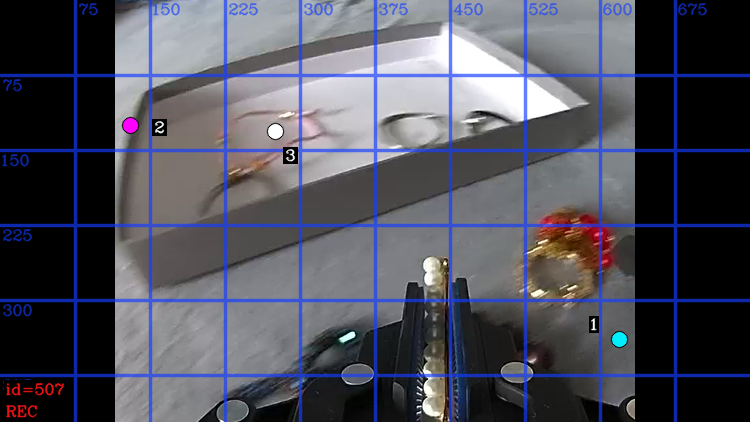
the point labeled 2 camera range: 24.4 cm
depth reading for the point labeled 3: 29.3 cm
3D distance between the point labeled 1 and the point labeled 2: 31.9 cm
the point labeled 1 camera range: 15.4 cm
